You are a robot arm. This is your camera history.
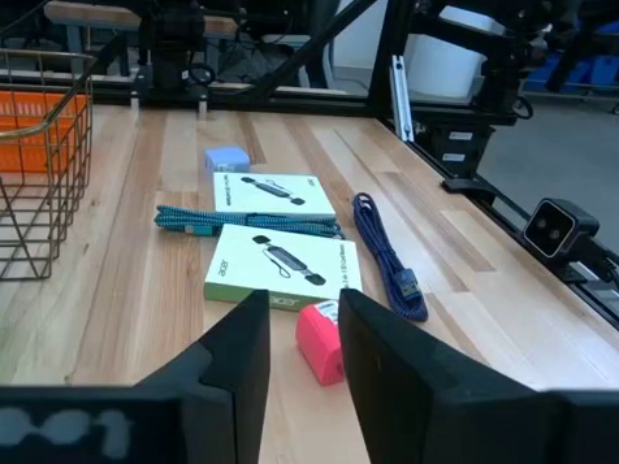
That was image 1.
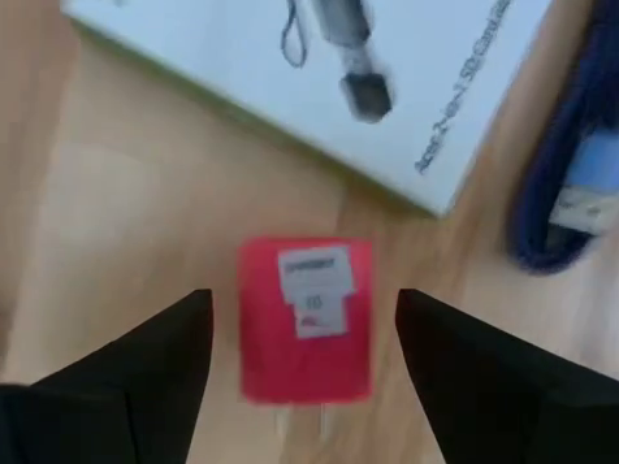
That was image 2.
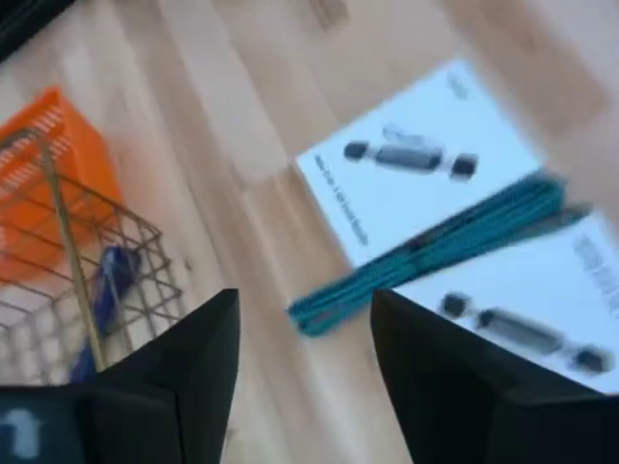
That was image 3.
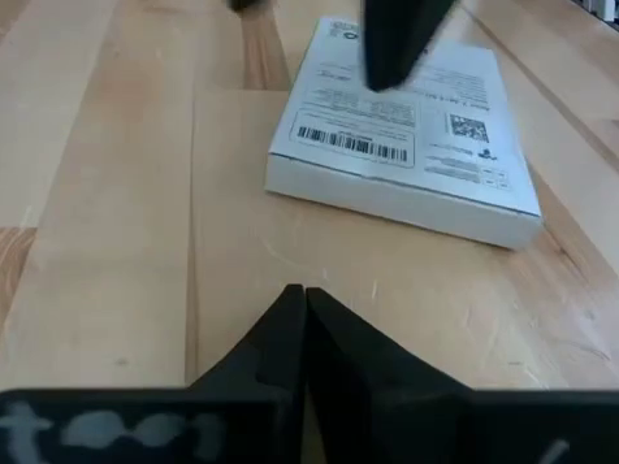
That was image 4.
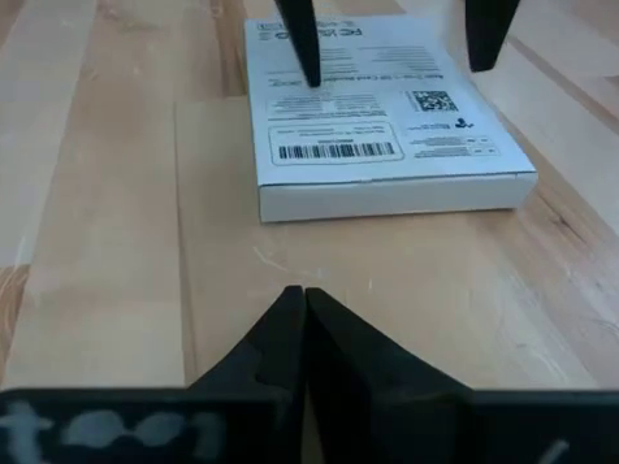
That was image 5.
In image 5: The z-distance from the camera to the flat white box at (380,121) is fifteen centimetres.
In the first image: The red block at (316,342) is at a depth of twenty-five centimetres.
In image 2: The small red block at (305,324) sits ten centimetres from the camera.
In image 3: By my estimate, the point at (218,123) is thirty-two centimetres from the camera.
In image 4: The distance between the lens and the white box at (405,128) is fifteen centimetres.
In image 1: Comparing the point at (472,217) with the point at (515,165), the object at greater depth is the point at (515,165).
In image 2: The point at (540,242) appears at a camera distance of fourteen centimetres.
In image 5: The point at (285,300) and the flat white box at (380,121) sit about eight centimetres from each other.
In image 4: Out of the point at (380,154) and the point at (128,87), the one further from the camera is the point at (128,87).
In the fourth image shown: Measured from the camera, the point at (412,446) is five centimetres away.
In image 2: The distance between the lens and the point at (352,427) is thirteen centimetres.
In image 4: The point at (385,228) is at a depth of fourteen centimetres.
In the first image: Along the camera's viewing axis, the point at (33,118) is forty-nine centimetres out.
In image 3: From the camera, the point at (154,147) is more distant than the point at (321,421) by nine centimetres.
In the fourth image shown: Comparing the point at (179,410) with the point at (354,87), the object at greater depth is the point at (354,87).
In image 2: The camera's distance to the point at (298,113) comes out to eleven centimetres.
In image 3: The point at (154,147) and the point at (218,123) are six centimetres apart.
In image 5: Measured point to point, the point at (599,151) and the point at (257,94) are thirteen centimetres apart.
